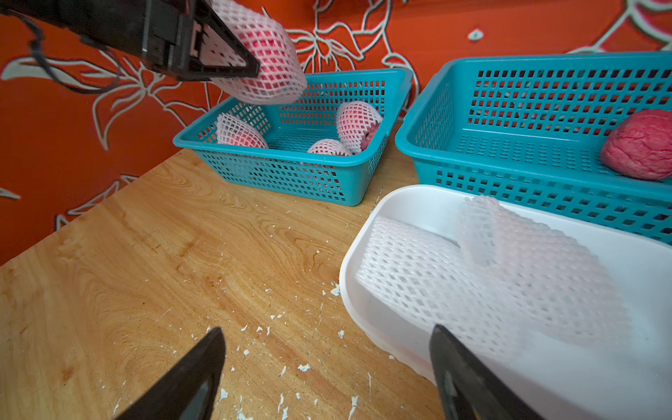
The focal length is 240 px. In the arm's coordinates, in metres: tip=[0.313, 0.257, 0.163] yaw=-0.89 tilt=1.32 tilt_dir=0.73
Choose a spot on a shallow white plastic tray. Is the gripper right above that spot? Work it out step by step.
Shallow white plastic tray: at (575, 382)
Spot straight below the gripper: (363, 415)
Offset right in the picture ~ 0.163 m
Offset up in the picture ~ 0.014 m
Picture right, in the arm's axes = (cos(yaw), sin(yaw)) = (cos(-0.89), sin(-0.89)) = (0.629, -0.777)
Picture up, in the arm's axes = (-sin(yaw), cos(yaw)) = (0.777, 0.629)
Move = offset right * picture right + offset up * picture up = 0.163 * (0.629, -0.777) + 0.014 * (0.777, 0.629) = (0.113, -0.118) m
Target = tip + move = (0.313, 0.257) + (0.113, -0.118) = (0.426, 0.139) m
Length of the move = sqrt(0.113**2 + (-0.118)**2) = 0.163 m
Lined up (within 0.02 m)? 0.163 >= 0.02, so no
